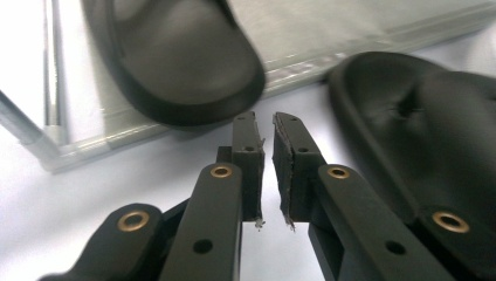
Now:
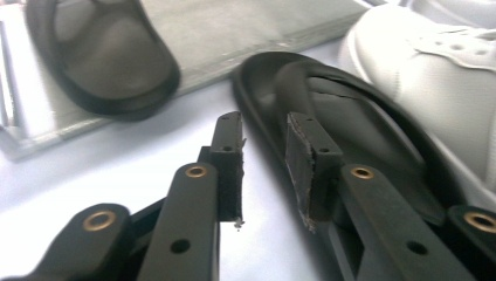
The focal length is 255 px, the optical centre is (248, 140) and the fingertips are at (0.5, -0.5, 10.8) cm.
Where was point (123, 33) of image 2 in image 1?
[192, 13]
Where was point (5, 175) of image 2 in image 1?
[40, 188]
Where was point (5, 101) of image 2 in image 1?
[49, 91]
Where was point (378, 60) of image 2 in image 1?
out of view
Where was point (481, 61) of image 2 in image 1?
out of view
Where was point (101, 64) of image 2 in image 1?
[164, 53]
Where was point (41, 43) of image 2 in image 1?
[96, 22]
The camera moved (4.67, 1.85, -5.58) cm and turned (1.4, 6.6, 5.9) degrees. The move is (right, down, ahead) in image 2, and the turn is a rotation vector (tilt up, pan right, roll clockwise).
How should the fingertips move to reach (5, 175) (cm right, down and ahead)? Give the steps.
Match in image 1: (40, 188)
Lens distortion: small
Corrected for the turn = (40, 188) rotated by (-1.4, -6.6, -5.9) degrees = (-8, 225)
Shift in y = 225 - 175 = 50 px
Pixels from centre = 225 - 140 = 85 px
Depth = (focal length × move down - pixels from centre × move ahead) / shift = (255 × 1.85 - 85 × (-5.58)) / 50 = (471.75 - (-474.3)) / 50 = 946.05 / 50 = 18.9 cm
Right of the camera ≈ -18.2 cm
Down from the camera ≈ 2.6 cm
Offset = (right, down, depth) - fingertips = (-18.2, 2.6, 18.9) - (0.5, -0.5, 10.8) = (-18.7, 3.1, 8.1) cm
If I closed now, would that point be between the fingertips? no
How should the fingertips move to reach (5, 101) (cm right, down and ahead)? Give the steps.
Match in image 1: (49, 91)
Lens distortion: small
Corrected for the turn = (49, 91) rotated by (-1.4, -6.6, -5.9) degrees = (-7, 117)
Shift in y = 117 - 101 = 16 px
Pixels from centre = 117 - 140 = -23 px
Depth = (focal length × move down - pixels from centre × move ahead) / shift = (255 × 1.85 - (-23) × (-5.58)) / 16 = (471.75 - 128.34) / 16 = 343.41 / 16 = 21.5 cm
Right of the camera ≈ -20.7 cm
Down from the camera ≈ -3.4 cm
Offset = (right, down, depth) - fingertips = (-20.7, -3.4, 21.5) - (0.5, -0.5, 10.8) = (-21.2, -2.9, 10.7) cm
If I closed now, would that point be between the fingertips? no
